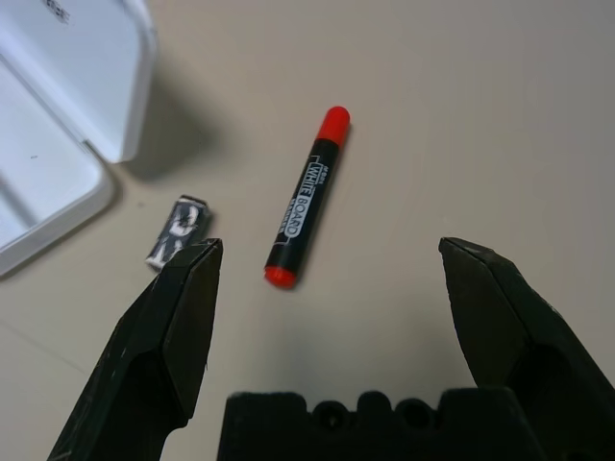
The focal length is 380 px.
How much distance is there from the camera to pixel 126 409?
0.068m

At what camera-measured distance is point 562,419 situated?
0.234ft

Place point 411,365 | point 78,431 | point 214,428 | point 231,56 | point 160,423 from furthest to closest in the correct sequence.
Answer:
point 231,56
point 411,365
point 214,428
point 160,423
point 78,431

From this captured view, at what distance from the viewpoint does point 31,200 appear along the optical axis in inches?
7.81

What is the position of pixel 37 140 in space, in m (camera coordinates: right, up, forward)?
(-0.149, 0.051, 0.212)

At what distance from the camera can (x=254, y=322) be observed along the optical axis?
193mm

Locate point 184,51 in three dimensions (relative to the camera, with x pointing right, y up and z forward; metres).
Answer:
(-0.081, 0.123, 0.259)

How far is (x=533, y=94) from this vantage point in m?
0.285

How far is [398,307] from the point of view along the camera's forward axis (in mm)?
205

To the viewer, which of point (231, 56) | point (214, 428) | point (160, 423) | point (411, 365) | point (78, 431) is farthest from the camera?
point (231, 56)

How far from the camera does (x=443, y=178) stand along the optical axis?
0.243m

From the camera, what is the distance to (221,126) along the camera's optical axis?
239 millimetres

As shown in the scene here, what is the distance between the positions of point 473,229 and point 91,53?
229mm

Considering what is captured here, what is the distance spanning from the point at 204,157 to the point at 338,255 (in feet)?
0.329

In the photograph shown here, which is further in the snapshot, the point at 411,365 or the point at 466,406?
the point at 411,365

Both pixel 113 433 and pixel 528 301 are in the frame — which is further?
pixel 528 301

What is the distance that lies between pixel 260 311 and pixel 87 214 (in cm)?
10.7

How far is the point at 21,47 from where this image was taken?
22.0 cm

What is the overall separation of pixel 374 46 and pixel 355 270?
178mm

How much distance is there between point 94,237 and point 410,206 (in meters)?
0.180

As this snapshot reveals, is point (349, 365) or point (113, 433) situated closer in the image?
point (113, 433)

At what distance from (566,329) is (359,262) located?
0.450 feet

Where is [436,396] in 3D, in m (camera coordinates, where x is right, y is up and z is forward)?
(0.068, -0.083, 0.190)
